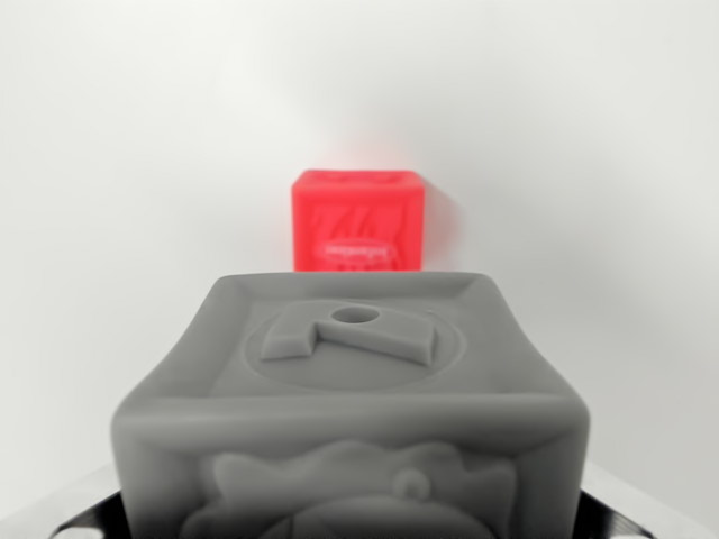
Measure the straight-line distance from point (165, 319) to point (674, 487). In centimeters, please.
30
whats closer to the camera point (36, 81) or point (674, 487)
point (36, 81)
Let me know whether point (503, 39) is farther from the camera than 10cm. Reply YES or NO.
YES
